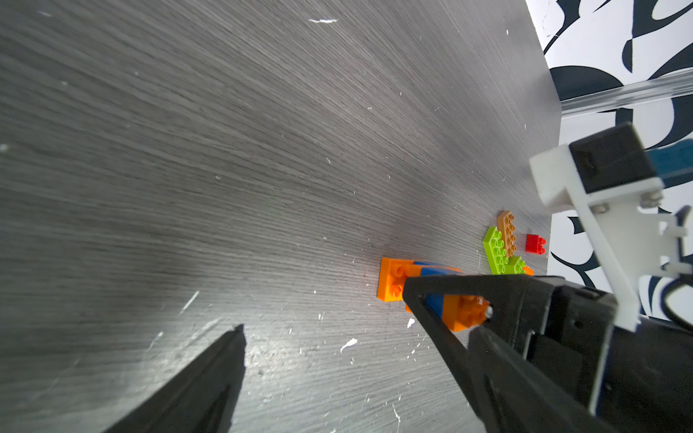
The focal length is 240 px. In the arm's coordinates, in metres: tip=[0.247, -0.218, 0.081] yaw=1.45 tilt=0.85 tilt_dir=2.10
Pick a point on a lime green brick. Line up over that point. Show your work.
Lime green brick: at (501, 253)
Spot straight below the gripper: (275, 299)
Error right in the picture: about 0.334 m
Error up in the picture: about -0.010 m (as if seen from straight overhead; perspective puts the point's pixel above the landing spot)
Picture right, in the arm's axes = (cos(yaw), sin(yaw)) = (cos(1.45), sin(1.45)) = (0.121, 0.993)
Picture up, in the arm's axes = (-sin(yaw), cos(yaw)) = (-0.993, 0.121)
Move = error right * picture right + error up * picture up = 0.334 * (0.121, 0.993) + (-0.010) * (-0.993, 0.121) = (0.050, 0.330) m
Target = tip + move = (0.247, -0.218) + (0.050, 0.330) = (0.297, 0.112) m
Length of the move = sqrt(0.050^2 + 0.330^2) = 0.334 m
Lined up before moving (within 0.02 m)? 0.334 >= 0.02, so no
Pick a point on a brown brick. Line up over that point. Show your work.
Brown brick: at (507, 229)
Spot straight below the gripper: (275, 299)
Error right in the picture: about 0.362 m
Error up in the picture: about 0.021 m
Picture right, in the arm's axes = (cos(yaw), sin(yaw)) = (cos(1.45), sin(1.45)) = (0.121, 0.993)
Picture up, in the arm's axes = (-sin(yaw), cos(yaw)) = (-0.993, 0.121)
Move = error right * picture right + error up * picture up = 0.362 * (0.121, 0.993) + 0.021 * (-0.993, 0.121) = (0.023, 0.362) m
Target = tip + move = (0.247, -0.218) + (0.023, 0.362) = (0.270, 0.144) m
Length of the move = sqrt(0.023^2 + 0.362^2) = 0.363 m
Lined up before moving (within 0.02 m)? 0.363 >= 0.02, so no
